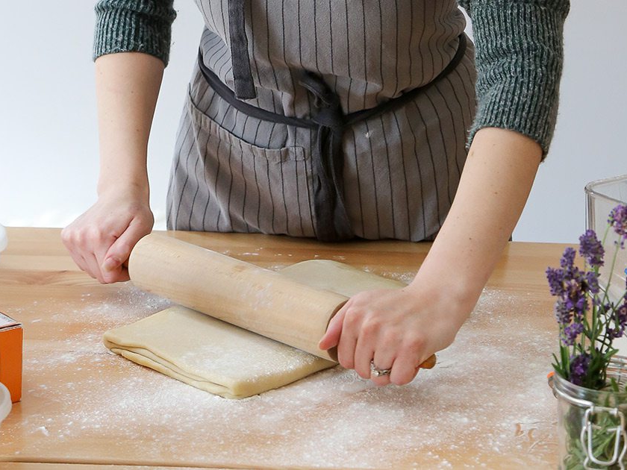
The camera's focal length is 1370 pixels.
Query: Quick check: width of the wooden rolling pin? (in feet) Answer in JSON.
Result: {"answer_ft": 0.2}
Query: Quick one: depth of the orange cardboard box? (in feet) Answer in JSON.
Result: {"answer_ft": 4.4}
